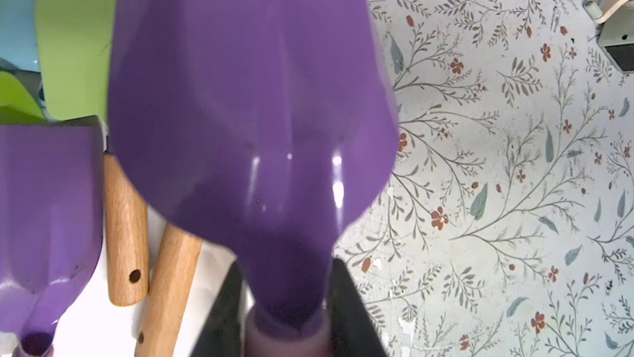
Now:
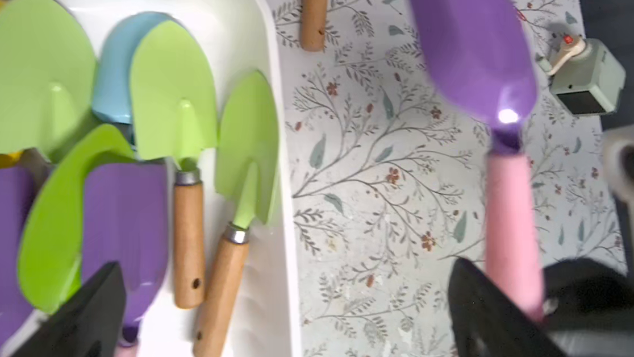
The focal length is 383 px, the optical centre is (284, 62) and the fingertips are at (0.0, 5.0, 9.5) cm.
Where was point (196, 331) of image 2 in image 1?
[139, 332]
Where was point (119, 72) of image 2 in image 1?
[24, 3]
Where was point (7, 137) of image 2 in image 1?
out of view
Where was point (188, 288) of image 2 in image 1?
[124, 282]
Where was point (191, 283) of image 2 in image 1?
[128, 276]
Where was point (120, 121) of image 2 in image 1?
[26, 69]
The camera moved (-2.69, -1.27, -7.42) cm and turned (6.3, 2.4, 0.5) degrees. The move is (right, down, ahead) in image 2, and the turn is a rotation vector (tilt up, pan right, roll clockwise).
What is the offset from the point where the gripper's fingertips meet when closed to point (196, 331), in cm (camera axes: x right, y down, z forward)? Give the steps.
Match in image 1: (139, 332)
Lens distortion: small
Without the rotation = (139, 332) rotated by (-6.3, -2.4, -0.5) degrees = (109, 408)
Disparity in x = 109 - 196 = -87 px
Pixels from centre = 109 - 284 = -175 px
Depth = (focal length · move right - pixels from centre · move ahead) / disparity = (383 · (-2.69) - (-175) · (-7.42)) / (-87) = (-1030.27 - 1298.5) / (-87) = -2328.77 / (-87) = 26.8 cm
Right of the camera ≈ -6.2 cm
Down from the camera ≈ 17.7 cm
Offset = (right, down, depth) - fingertips = (-6.2, 17.7, 26.8) - (0.0, 5.0, 9.5) = (-6.2, 12.7, 17.3) cm
Between the fingers? no
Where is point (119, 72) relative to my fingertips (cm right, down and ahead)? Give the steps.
Match in image 1: (24, 3)
Lens distortion: small
Without the rotation = (24, 3) rotated by (-6.3, -2.4, -0.5) degrees = (2, 47)
Disparity in x = 2 - 119 = -117 px
Pixels from centre = 2 - 284 = -282 px
Depth = (focal length · move right - pixels from centre · move ahead) / disparity = (383 · (-2.69) - (-282) · (-7.42)) / (-117) = (-1030.27 - 2092.44) / (-117) = -3122.71 / (-117) = 26.7 cm
Right of the camera = (x - centre x) · depth / focal length = (119 - 284) · 26.7 / 383 = -11.5 cm
Down from the camera = (y - centre y) · depth / focal length = (72 - 62) · 26.7 / 383 = 0.7 cm
Offset = (right, down, depth) - fingertips = (-11.5, 0.7, 26.7) - (0.0, 5.0, 9.5) = (-11.5, -4.3, 17.2) cm
Between the fingers? no
